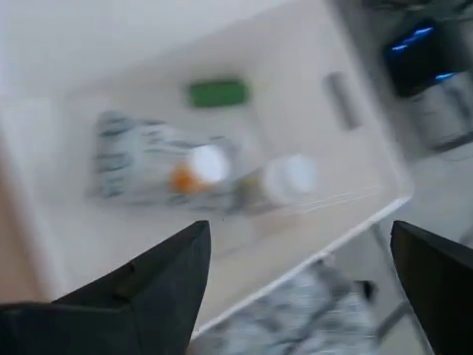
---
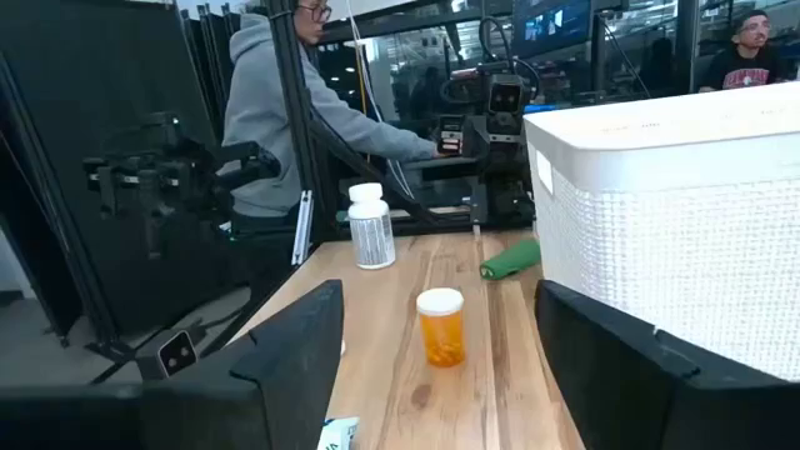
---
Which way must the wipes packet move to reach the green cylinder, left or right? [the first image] right
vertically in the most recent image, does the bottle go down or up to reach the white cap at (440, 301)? down
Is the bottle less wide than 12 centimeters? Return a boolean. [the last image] True
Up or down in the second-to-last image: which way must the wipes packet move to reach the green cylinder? up
